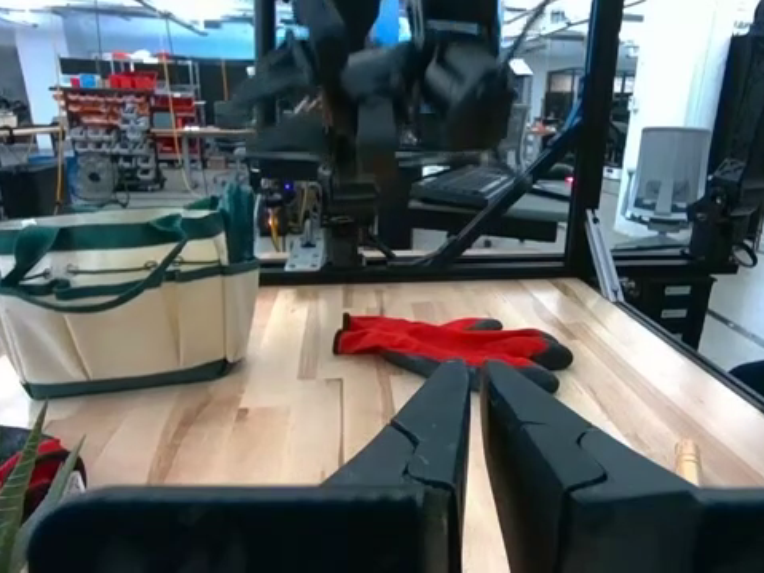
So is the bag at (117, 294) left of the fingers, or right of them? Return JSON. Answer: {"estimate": "left"}
